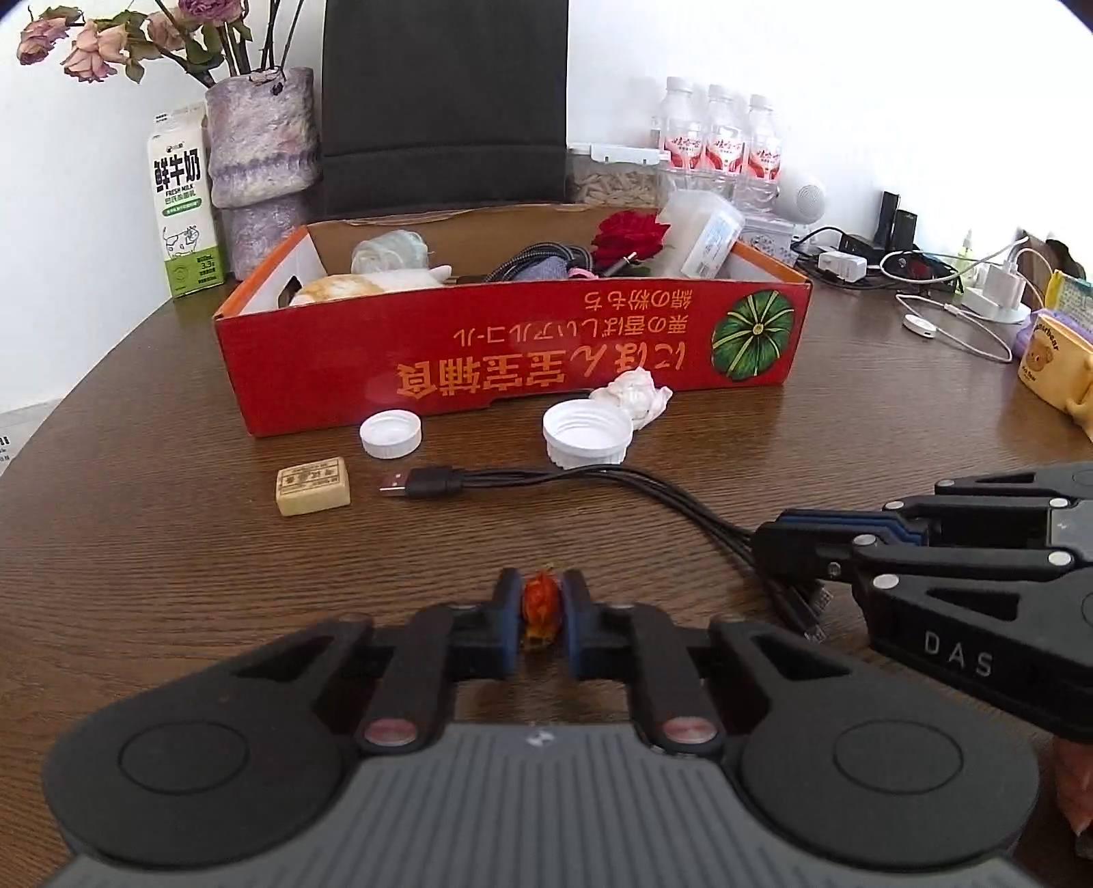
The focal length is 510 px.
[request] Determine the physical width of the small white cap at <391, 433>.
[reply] About 0.030 m
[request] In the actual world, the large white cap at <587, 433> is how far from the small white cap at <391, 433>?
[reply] About 0.091 m
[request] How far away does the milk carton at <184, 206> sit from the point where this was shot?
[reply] About 0.422 m
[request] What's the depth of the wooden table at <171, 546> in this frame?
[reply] About 0.180 m
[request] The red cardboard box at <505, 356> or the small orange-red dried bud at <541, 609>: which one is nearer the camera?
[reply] The small orange-red dried bud
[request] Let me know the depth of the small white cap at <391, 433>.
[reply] About 0.234 m
